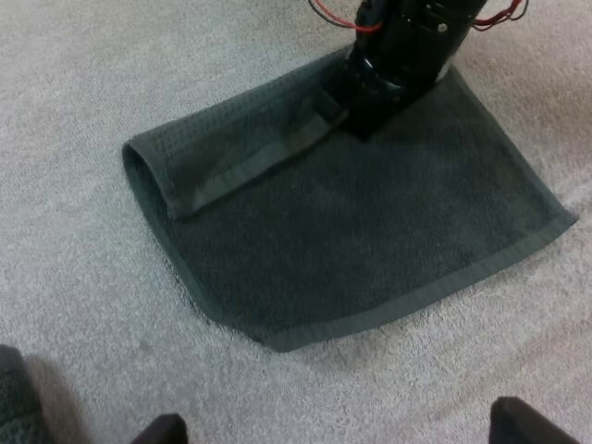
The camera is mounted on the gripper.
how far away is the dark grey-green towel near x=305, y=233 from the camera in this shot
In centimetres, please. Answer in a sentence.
The range from the camera to the dark grey-green towel near x=305, y=233 is 41.6 centimetres.
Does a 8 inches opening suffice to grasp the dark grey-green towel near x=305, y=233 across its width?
no
